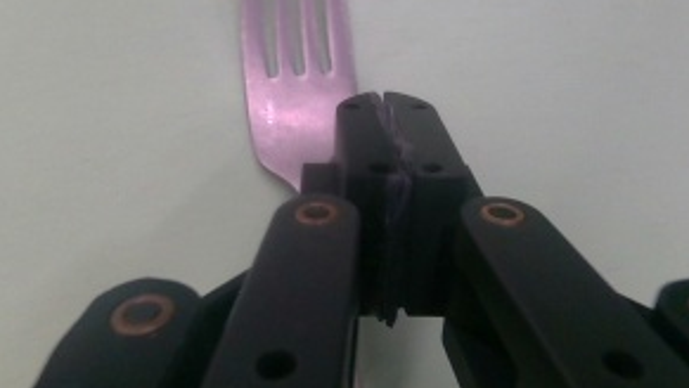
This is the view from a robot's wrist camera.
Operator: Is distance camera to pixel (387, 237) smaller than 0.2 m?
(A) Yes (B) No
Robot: (A) Yes
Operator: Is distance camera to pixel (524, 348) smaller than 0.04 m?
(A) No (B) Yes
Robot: (A) No
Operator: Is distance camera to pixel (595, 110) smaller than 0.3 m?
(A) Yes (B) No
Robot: (A) Yes
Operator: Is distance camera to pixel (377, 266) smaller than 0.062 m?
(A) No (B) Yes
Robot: (A) No
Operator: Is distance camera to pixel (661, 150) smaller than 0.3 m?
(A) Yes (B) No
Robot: (A) Yes
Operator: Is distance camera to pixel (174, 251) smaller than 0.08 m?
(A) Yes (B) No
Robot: (B) No
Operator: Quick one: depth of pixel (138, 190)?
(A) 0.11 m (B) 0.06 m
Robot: (A) 0.11 m
